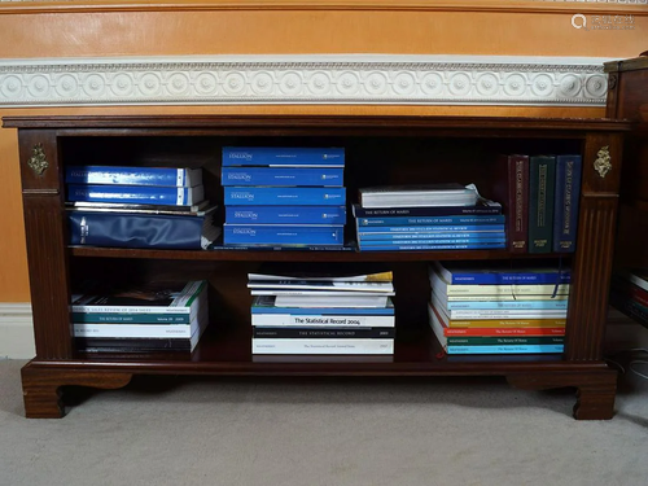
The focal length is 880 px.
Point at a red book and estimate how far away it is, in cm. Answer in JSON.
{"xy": [513, 198], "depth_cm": 181.3}
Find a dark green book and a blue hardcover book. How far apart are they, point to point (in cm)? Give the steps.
Dark green book: pixel (504, 340), depth ≈ 189.6 cm
Blue hardcover book: pixel (143, 230), depth ≈ 184.4 cm
Gap in the image plane ≈ 80.8 cm
Depth gap = 189.6 − 184.4 = 5.2 cm
Distance = √(gap in the image plane² + depth gap²) = √(80.8² + 5.2²) = 81.0 cm
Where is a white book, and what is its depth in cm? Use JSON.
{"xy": [323, 285], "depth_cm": 188.0}
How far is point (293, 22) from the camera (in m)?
2.052
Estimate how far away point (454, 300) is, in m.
1.888
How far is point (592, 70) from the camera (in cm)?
207.2
